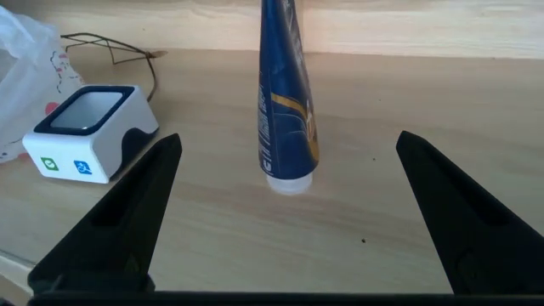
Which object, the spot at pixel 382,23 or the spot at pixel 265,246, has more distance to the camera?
the spot at pixel 382,23
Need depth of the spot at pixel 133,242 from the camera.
76 mm
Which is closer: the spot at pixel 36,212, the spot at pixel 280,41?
the spot at pixel 280,41
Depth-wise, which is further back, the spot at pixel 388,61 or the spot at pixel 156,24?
the spot at pixel 156,24
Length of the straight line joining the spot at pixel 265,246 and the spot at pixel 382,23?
409 mm
